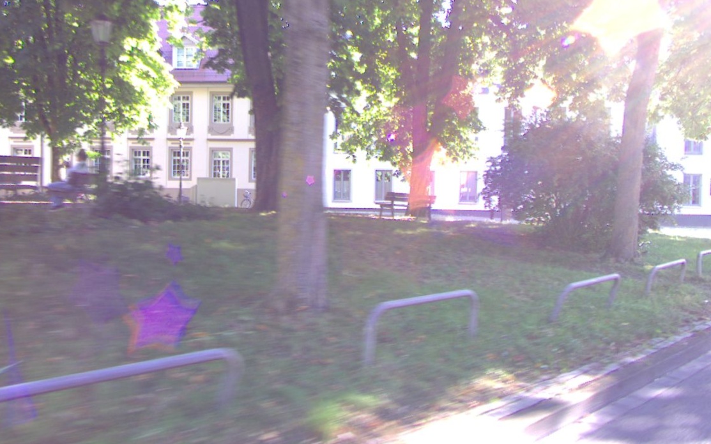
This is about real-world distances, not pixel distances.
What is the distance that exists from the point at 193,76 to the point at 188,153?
14.9 ft

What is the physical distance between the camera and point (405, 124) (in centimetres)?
2545

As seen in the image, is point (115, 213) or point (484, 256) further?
point (484, 256)

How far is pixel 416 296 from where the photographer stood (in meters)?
7.32

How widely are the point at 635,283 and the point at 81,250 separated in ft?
25.6

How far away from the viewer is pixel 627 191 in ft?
41.5

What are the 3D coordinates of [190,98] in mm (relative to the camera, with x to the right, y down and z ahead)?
(-10345, -7429, 38425)

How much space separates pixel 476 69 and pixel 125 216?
19.5 metres

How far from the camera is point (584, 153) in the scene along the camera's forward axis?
536 inches

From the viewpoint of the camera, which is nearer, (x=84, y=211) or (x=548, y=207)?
(x=84, y=211)

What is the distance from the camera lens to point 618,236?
12.8 m

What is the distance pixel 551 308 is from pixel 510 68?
1978cm

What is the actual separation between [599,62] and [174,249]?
60.5 feet

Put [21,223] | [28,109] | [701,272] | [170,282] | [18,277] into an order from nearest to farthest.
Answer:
[18,277], [170,282], [21,223], [701,272], [28,109]

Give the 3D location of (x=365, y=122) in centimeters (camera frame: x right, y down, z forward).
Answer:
(37, -388, 2598)

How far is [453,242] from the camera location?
1333 centimetres

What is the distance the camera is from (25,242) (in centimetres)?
641

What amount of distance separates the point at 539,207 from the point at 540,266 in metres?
4.02

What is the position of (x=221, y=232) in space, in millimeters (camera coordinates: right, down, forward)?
(-1964, 143, 9103)

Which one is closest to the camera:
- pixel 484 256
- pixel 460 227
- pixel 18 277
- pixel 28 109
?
pixel 18 277

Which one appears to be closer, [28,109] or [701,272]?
[701,272]

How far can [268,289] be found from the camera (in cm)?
629

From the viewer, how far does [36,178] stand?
29.0 feet
